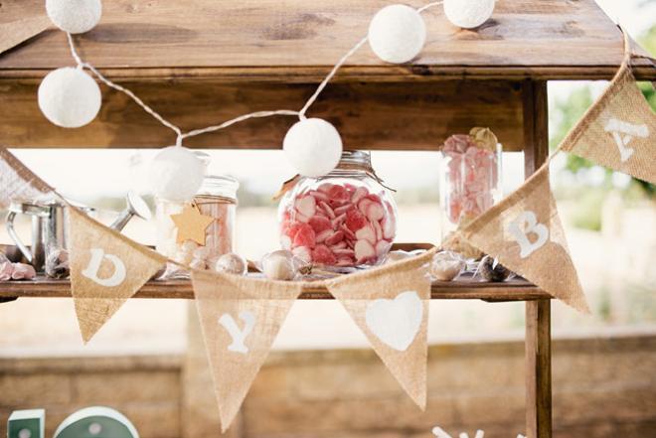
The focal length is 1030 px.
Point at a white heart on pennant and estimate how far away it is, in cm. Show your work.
Pixel: (396, 319)
Endpoints: (374, 334), (420, 301)
Apparent size = √((420 - 374)² + (334 - 301)²) = 57 px
Actual size ≈ 5.9 cm
Distance = focal length × actual size / apparent size = 1030 × 5.9 / 57 = 106.6 cm
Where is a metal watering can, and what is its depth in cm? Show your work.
Pixel: (59, 224)
Endpoints: (9, 234), (147, 207)
Apparent size = √((147 - 9)² + (234 - 207)²) = 141 px
Actual size ≈ 16.4 cm
Distance = focal length × actual size / apparent size = 1030 × 16.4 / 141 = 119.8 cm
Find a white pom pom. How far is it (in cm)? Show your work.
Pixel: (70, 97)
Endpoints: (41, 82), (97, 111)
Apparent size = √((97 - 41)² + (111 - 82)²) = 63 px
Actual size ≈ 6.5 cm
Distance = focal length × actual size / apparent size = 1030 × 6.5 / 63 = 106.3 cm
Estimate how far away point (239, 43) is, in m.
1.116
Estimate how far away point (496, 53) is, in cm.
109.5
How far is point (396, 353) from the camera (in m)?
1.062
